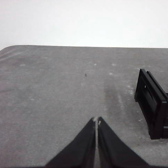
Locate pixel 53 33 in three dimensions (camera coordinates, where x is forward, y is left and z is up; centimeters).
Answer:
(69.9, 12.9, 21.9)

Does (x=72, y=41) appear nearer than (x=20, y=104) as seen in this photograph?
No

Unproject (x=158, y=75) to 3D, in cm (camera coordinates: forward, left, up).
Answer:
(47.0, -22.7, 2.5)

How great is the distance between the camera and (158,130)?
0.255 metres

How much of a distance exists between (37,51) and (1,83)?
25.8cm

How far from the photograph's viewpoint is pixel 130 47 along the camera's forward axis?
70.9 cm

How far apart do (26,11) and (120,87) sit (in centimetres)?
50.9

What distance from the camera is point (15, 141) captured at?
0.891 ft

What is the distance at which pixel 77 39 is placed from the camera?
2.317 feet

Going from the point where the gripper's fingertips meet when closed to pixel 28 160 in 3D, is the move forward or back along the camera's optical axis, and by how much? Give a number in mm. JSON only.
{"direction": "forward", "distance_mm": 119}

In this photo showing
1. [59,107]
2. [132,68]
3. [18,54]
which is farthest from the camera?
[18,54]

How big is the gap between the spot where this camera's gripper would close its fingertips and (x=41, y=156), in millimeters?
164

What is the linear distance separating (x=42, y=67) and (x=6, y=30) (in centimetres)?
31.1

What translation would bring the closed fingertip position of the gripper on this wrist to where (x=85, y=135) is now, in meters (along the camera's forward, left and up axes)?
(-0.030, 0.010, 0.000)

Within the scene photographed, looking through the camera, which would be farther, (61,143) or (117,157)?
(61,143)

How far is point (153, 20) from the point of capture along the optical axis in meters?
0.649

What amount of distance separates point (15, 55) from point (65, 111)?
0.405 meters

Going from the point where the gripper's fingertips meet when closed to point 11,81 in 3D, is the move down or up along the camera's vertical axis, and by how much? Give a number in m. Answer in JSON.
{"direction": "up", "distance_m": 0.037}

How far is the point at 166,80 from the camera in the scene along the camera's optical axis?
1.461 feet

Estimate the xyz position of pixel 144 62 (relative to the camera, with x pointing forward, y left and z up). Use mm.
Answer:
(562, -220, 78)

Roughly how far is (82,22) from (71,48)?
0.116m

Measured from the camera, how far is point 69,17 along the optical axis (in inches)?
26.15

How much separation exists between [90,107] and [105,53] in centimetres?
36.4

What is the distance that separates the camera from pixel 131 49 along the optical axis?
2.265 feet

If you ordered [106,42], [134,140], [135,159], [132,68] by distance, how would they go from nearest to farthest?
[135,159]
[134,140]
[132,68]
[106,42]

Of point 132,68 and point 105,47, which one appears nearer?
point 132,68

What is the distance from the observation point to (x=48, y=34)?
0.703 metres
